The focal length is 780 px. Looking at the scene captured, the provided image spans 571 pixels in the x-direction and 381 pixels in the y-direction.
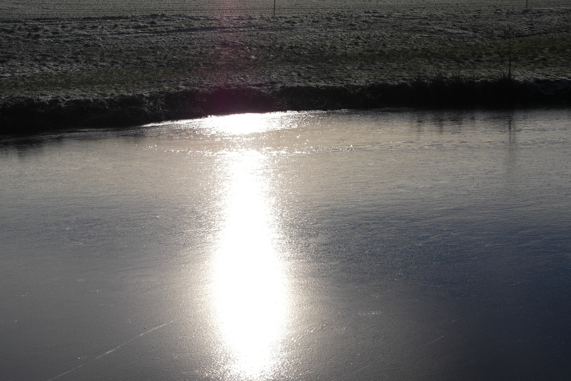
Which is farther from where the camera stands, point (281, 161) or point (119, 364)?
point (281, 161)

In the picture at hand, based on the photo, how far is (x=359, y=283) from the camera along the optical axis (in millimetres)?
6095

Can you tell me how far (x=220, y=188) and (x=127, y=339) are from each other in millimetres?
4624

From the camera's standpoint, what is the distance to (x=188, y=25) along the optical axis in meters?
29.8

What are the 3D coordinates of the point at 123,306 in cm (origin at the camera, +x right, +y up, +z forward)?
(-121, -87, 585)

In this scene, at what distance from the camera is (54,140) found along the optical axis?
14.7m

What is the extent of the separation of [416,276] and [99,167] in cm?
662

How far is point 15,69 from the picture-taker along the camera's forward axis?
70.6ft

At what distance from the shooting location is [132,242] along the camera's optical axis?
24.4 ft

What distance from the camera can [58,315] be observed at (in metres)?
5.76

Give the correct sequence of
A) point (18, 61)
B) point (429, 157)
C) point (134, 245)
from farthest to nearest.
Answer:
point (18, 61), point (429, 157), point (134, 245)

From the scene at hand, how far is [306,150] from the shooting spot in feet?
40.3

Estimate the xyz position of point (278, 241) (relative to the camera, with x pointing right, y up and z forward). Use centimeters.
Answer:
(-6, -48, 733)

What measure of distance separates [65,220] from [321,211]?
2733 millimetres

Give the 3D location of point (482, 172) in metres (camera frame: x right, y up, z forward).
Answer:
(2.53, 0.23, 9.84)

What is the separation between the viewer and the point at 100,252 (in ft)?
23.5

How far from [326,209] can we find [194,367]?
12.2 feet

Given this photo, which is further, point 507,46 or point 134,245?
point 507,46

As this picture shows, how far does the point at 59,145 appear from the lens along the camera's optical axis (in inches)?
555

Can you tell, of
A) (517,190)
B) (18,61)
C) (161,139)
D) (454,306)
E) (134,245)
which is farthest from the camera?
(18,61)

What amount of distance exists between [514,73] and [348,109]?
5.09m

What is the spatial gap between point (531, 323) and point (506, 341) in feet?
1.17
